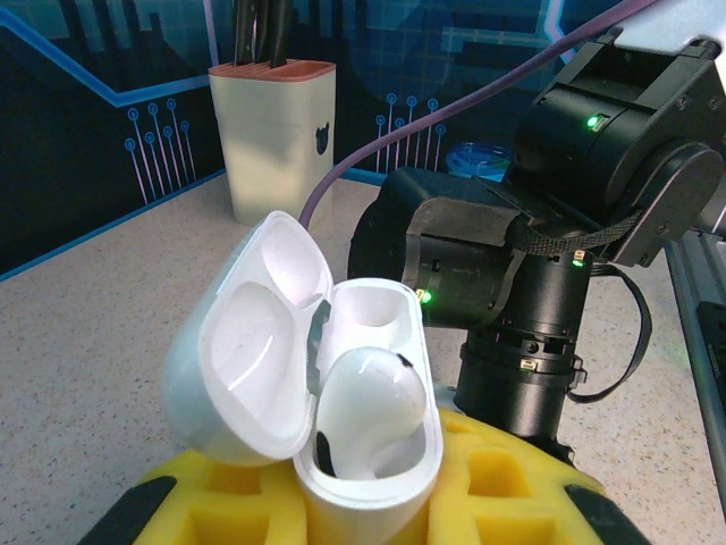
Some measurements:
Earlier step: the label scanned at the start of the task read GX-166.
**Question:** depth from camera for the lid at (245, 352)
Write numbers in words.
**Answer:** Two inches

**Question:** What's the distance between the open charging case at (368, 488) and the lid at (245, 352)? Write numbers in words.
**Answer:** One inch

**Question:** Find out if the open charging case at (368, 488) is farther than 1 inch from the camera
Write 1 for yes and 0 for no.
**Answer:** 1

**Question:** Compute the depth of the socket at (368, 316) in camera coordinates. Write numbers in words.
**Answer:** Four inches

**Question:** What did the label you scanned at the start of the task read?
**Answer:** The label read GX-166.

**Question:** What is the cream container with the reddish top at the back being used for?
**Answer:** holding kitchen knives or utensils

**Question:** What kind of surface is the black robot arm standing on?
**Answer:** a light speckled countertop

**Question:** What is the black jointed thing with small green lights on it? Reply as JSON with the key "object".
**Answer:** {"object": "robot arm"}

